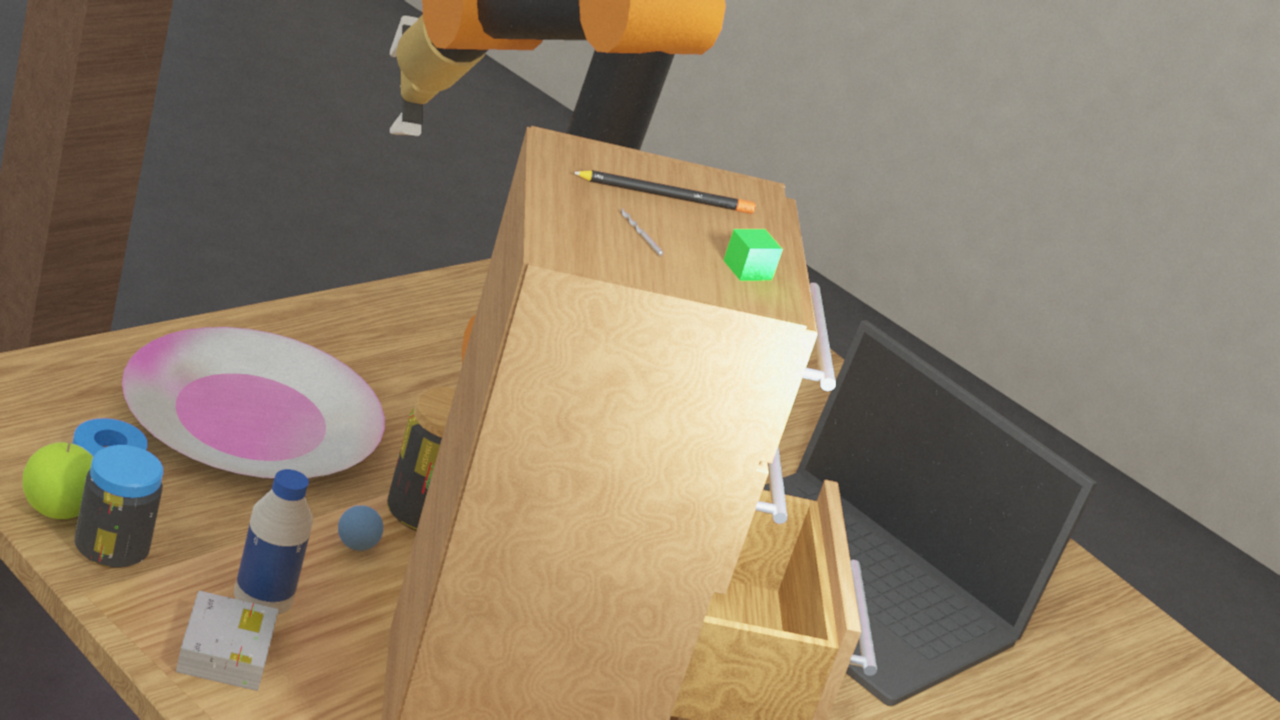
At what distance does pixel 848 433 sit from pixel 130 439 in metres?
0.74

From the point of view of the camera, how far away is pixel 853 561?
2297 millimetres

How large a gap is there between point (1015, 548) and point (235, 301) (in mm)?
2264

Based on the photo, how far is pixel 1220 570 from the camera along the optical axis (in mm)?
4682

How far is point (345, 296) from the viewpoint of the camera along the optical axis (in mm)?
2846

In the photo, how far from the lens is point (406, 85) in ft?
8.89

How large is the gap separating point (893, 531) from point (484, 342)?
74.6 centimetres

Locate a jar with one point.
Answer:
(119,506)

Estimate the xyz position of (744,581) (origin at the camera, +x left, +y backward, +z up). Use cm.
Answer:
(-9.3, -233.6, -19.7)

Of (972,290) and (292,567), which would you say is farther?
(972,290)

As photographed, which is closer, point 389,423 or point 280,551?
point 280,551

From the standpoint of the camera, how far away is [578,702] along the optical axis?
2134 mm

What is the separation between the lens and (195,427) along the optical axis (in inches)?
100.62

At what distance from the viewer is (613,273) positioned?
1944mm

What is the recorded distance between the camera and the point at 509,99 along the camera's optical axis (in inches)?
217.86

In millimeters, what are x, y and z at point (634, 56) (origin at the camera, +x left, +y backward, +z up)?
(5, -2320, 269)

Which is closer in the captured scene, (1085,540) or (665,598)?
(665,598)

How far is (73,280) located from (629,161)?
6.758 ft

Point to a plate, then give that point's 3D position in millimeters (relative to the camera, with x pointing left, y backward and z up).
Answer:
(253, 402), at (386, -2619, -42)
